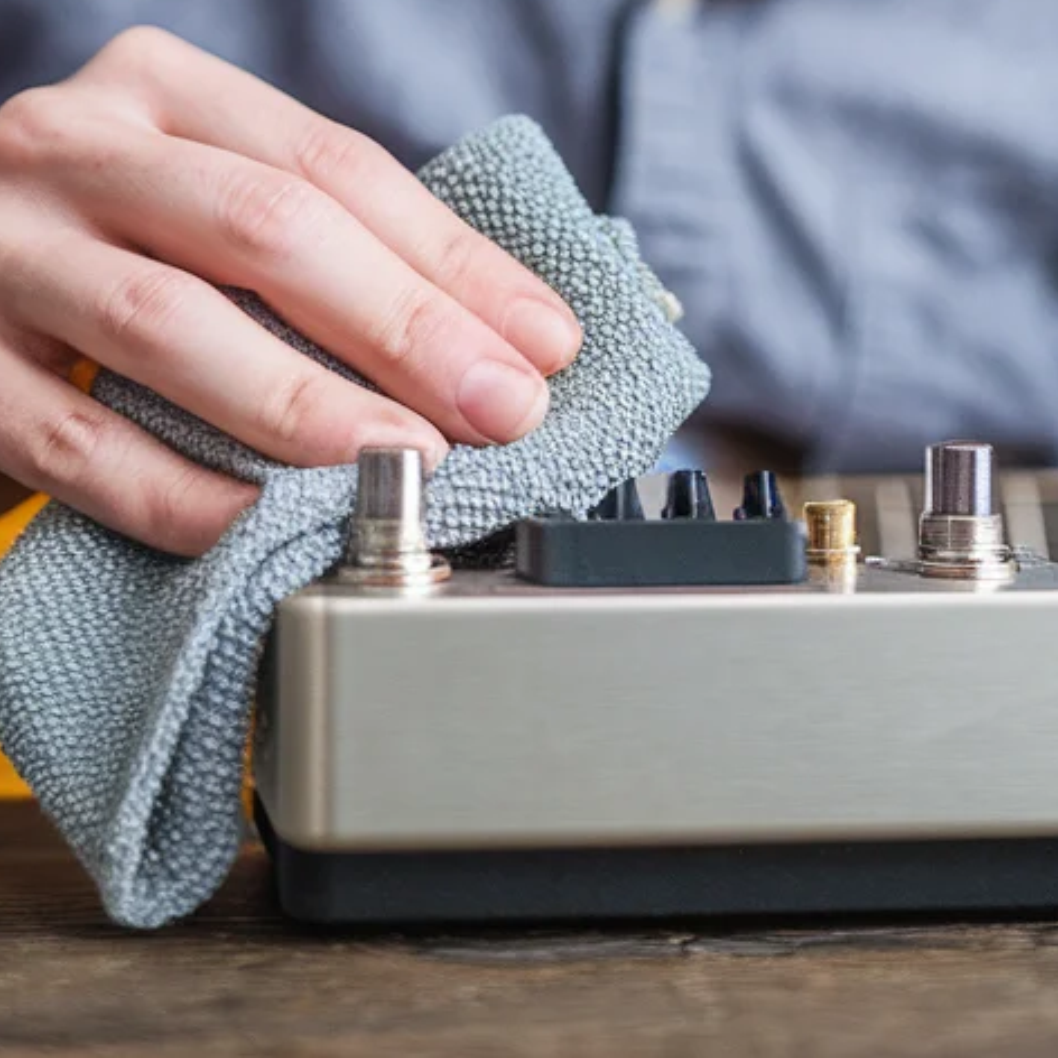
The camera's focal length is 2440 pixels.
- Ranking the spot at (754, 357) and the gray cleaning cloth by distance from the camera, which comes out farther?
- the spot at (754, 357)
- The spot at (489, 223): more than 30 in from the lens or not? (yes/no)
- no
- quick q: the spot at (680, 595) under 29 in from the cam? (yes/no)
- yes
- Tell me the distance between the camera and the spot at (749, 660).
- ~12.9 in
- Give an estimate of the distance between the spot at (680, 595) and the gray cleaning cloth seen at (196, 626).
- ~2.6 in
